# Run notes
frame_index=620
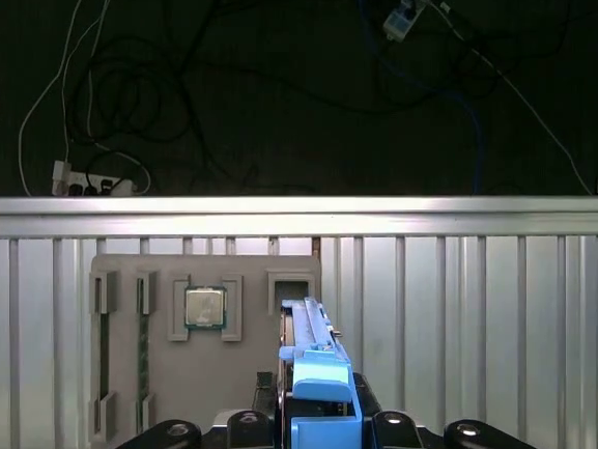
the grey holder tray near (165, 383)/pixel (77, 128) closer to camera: The grey holder tray near (165, 383)
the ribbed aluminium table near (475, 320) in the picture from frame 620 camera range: 0.392 meters
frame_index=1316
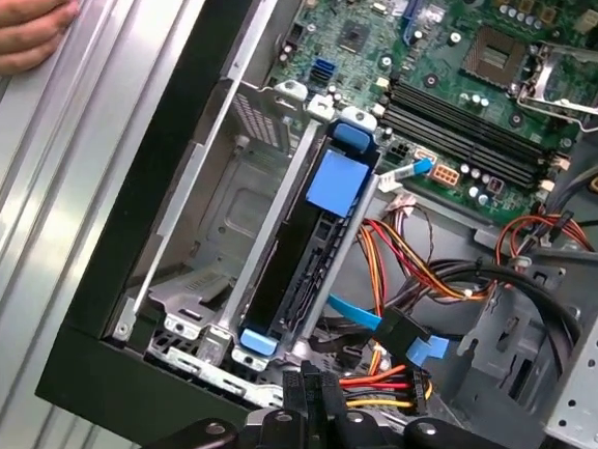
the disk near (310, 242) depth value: 0.196 meters
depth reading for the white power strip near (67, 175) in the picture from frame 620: 1.156 meters
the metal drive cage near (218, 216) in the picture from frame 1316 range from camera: 0.347 meters
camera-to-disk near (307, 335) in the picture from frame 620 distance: 0.167 meters
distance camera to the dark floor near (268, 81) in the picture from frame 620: 1.215 meters
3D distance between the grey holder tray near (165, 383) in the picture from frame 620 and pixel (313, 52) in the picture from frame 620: 1.090 meters
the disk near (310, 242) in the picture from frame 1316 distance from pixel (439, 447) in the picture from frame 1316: 0.111 meters
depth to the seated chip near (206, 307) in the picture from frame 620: 0.355 meters
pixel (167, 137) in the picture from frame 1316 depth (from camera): 0.177 meters
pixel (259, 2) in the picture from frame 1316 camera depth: 0.183 meters
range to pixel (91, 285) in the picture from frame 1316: 0.176 meters
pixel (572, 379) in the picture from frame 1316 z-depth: 0.187 meters
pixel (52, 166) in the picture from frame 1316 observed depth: 0.352 meters
